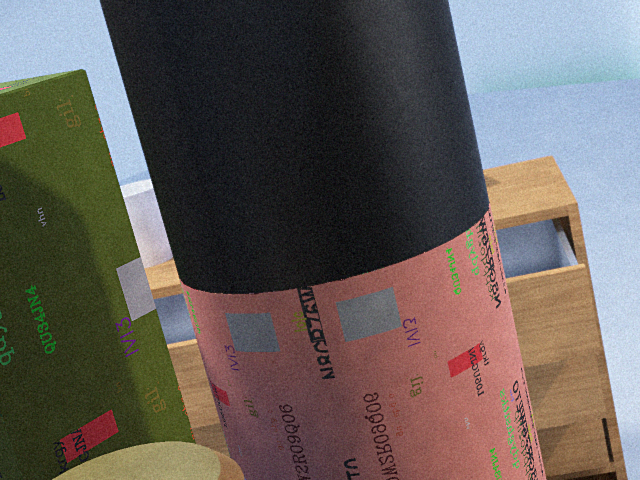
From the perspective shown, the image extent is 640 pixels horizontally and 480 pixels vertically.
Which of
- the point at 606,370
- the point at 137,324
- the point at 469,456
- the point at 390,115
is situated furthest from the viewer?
the point at 606,370

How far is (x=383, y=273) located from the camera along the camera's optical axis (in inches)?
10.33

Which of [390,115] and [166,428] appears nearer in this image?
[390,115]

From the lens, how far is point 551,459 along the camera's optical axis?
54.17 inches

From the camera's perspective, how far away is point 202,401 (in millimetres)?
1204

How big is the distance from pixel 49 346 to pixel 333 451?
12.4 cm

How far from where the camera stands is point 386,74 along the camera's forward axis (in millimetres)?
255

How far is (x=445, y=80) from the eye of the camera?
26.9cm

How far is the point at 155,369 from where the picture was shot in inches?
15.29

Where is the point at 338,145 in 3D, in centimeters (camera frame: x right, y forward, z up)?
(0.4, 25.3, 2.2)

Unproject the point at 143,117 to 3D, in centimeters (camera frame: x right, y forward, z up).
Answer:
(-4.4, 27.3, 3.1)

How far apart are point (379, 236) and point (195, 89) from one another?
0.055 meters

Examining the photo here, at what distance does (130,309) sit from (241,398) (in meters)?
0.108

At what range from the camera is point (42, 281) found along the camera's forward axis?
1.162 ft

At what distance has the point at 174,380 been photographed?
395mm

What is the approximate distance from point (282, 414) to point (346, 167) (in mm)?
67

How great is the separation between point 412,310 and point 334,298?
0.78 inches

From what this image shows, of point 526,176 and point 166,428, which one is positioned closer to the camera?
point 166,428

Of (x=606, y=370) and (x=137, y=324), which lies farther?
(x=606, y=370)

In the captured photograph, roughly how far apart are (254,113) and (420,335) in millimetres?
68

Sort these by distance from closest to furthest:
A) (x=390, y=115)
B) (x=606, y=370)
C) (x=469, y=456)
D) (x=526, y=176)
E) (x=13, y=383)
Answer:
(x=390, y=115) < (x=469, y=456) < (x=13, y=383) < (x=606, y=370) < (x=526, y=176)

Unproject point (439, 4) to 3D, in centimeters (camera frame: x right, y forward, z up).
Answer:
(3.0, 27.0, 5.8)

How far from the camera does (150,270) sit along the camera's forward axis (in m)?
1.462
